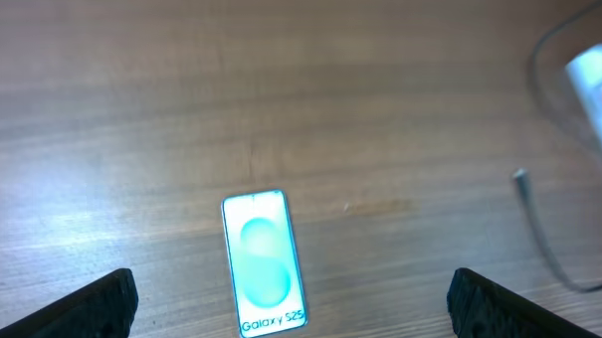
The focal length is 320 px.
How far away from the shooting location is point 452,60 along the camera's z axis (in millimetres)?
469

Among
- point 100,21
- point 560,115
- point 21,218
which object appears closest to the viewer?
point 21,218

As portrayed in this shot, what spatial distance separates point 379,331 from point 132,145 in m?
0.341

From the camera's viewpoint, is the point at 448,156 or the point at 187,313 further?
the point at 448,156

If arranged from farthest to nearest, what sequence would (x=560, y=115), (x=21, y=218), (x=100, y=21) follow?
(x=560, y=115), (x=100, y=21), (x=21, y=218)

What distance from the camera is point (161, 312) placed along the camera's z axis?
1.042 feet

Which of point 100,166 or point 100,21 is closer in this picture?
point 100,166

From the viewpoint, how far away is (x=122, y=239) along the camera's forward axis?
1.082 ft

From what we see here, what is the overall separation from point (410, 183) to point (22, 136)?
0.445 meters

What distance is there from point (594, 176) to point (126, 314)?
58.9cm

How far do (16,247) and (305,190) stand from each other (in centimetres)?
30.0

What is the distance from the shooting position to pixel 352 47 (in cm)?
44.5

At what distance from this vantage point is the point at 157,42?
0.397 meters

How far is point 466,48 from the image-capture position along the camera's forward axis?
0.480 metres

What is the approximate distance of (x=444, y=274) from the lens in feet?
1.242

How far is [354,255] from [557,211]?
290 millimetres

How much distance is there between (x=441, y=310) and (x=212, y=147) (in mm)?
322

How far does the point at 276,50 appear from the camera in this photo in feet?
1.387

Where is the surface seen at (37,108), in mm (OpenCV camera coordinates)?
(-293, -67, 350)

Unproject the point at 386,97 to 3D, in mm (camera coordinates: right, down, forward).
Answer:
(114, -95, 432)

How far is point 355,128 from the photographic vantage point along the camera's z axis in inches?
16.20

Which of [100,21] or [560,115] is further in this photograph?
[560,115]

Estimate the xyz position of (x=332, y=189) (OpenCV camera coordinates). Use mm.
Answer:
(38, 24, 384)
